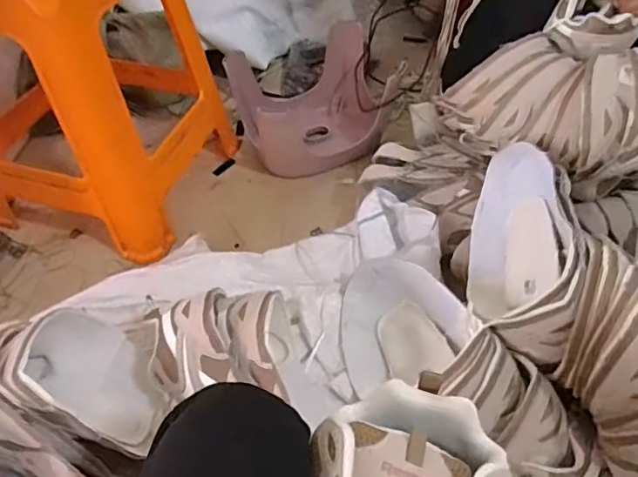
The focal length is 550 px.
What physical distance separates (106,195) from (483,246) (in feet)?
1.945

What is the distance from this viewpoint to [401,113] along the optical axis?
3.774 ft

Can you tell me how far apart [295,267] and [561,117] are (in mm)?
443

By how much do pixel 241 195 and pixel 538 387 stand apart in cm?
66.8

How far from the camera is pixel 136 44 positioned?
46.74 inches

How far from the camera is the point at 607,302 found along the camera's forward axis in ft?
1.858

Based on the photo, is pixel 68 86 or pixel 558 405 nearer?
pixel 558 405

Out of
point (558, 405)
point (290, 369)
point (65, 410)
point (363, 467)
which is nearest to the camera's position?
point (363, 467)

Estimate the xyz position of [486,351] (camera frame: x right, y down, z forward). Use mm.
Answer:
(199, 134, 648)

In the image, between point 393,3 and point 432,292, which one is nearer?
point 432,292

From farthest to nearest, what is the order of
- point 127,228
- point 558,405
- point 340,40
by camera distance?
point 340,40
point 127,228
point 558,405

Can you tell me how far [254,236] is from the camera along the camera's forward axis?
1.116m

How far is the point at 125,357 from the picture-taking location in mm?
701

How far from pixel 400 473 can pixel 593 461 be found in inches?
14.67

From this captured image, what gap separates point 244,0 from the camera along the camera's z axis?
128.1cm

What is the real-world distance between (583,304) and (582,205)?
0.807 feet

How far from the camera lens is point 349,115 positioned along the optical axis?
121.3cm

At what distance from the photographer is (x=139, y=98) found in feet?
3.995

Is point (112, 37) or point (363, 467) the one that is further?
point (112, 37)

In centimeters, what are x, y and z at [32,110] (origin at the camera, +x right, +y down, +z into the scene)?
(-57.4, -25.6, 109.8)

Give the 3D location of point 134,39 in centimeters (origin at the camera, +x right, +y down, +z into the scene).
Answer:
(-40.0, -43.2, 118.9)

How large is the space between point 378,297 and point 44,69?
0.559 metres

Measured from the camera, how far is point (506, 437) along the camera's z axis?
24.02 inches
